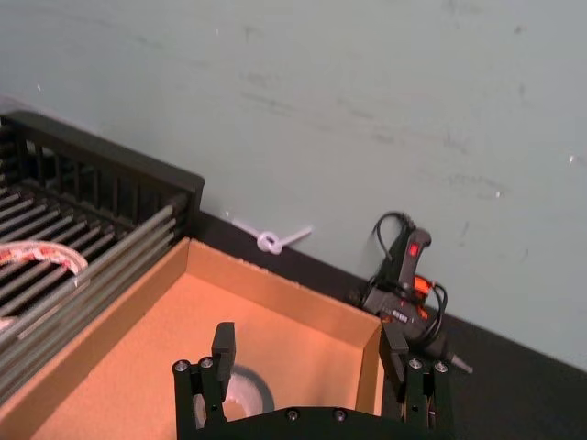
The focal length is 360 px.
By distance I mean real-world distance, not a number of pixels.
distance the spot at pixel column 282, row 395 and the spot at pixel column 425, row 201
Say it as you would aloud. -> twenty-three centimetres
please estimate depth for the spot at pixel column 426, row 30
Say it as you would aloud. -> thirty centimetres
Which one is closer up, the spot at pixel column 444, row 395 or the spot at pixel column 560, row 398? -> the spot at pixel column 444, row 395
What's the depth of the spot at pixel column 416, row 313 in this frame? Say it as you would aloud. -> thirty-four centimetres
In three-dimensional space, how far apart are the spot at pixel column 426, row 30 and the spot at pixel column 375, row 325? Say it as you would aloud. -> twenty-six centimetres
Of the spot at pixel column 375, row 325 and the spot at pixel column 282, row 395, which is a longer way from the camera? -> the spot at pixel column 375, row 325
